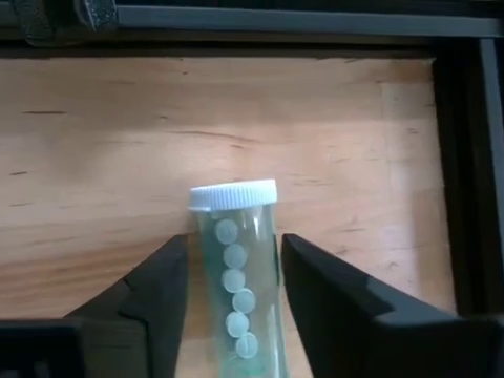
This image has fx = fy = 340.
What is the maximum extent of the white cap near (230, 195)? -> It comes to about 2.7 centimeters.
